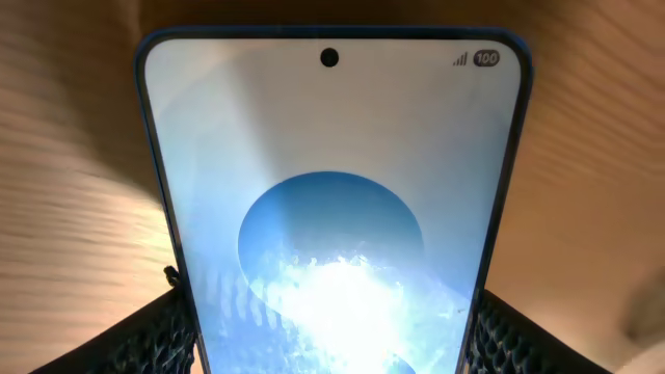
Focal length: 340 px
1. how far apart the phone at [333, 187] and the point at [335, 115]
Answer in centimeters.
roughly 1.5 centimeters
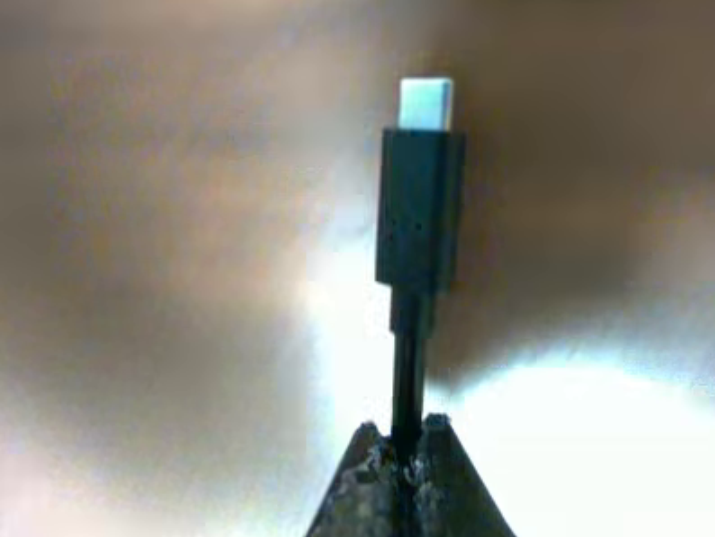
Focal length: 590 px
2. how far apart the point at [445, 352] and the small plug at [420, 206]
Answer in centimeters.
roughly 3.1 centimeters
